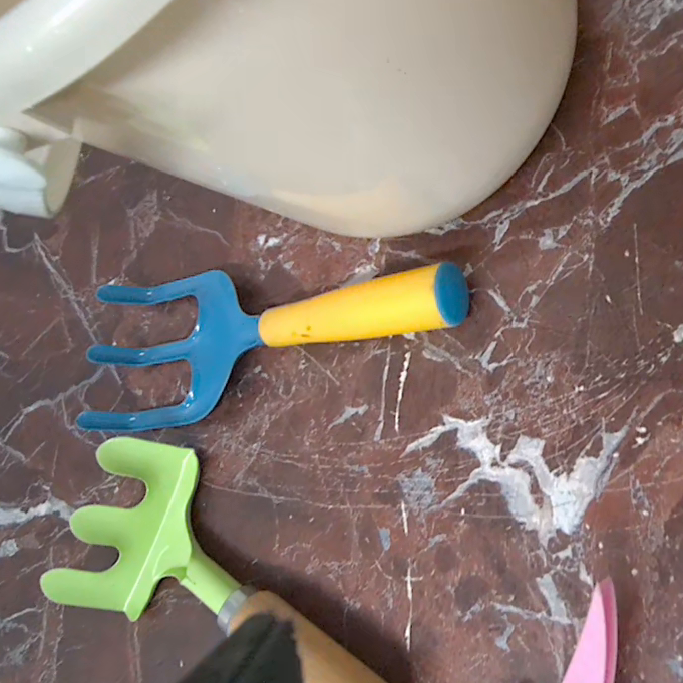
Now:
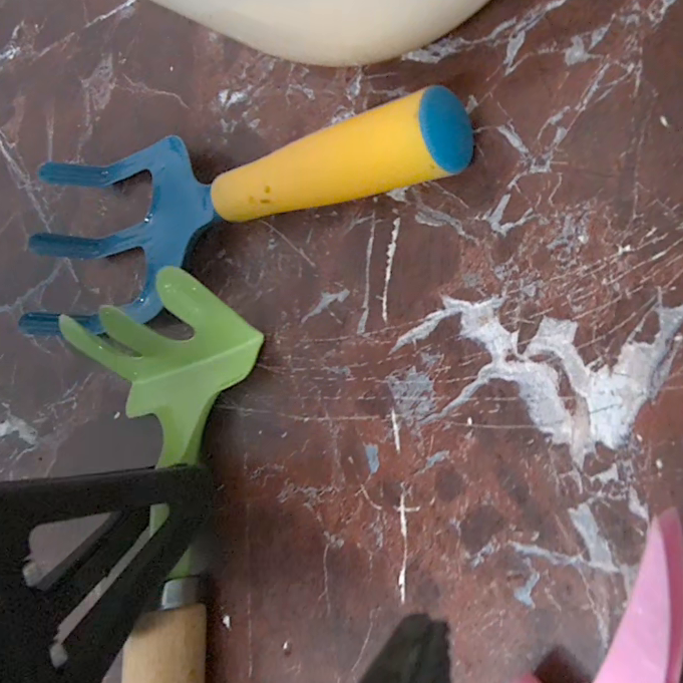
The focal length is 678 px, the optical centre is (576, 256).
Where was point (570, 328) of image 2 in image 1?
[539, 444]
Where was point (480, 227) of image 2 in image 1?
[473, 364]
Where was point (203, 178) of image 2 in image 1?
[248, 310]
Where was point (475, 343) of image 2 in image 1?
[468, 452]
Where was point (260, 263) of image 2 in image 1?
[292, 379]
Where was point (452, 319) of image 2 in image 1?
[451, 433]
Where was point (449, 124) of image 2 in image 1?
[454, 290]
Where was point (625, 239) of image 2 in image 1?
[579, 381]
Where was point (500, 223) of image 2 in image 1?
[489, 362]
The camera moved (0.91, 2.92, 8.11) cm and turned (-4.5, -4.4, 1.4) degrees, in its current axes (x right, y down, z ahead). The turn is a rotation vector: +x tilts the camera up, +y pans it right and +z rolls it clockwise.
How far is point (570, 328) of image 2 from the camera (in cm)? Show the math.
In image 1: (539, 444)
Lens distortion: small, but non-square pixels can throw off triangulation
Depth by eye ≈ 19.0 cm
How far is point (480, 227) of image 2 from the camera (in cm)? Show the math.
In image 1: (473, 364)
Lens distortion: small, but non-square pixels can throw off triangulation
Depth by eye ≈ 21.0 cm
